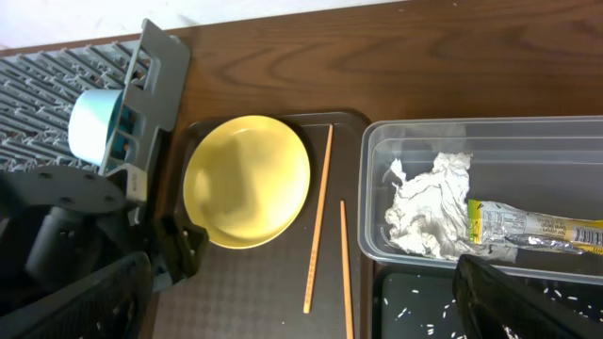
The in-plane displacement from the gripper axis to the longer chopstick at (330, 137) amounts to 4.0 cm to the right and 6.3 cm down.
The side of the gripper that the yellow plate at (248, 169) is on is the left.
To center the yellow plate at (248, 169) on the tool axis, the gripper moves 7.4 cm to the left and 11.1 cm down.
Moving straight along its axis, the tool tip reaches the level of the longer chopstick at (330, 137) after 32.2 cm.
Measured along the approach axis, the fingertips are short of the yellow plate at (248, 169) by 32.5 cm.
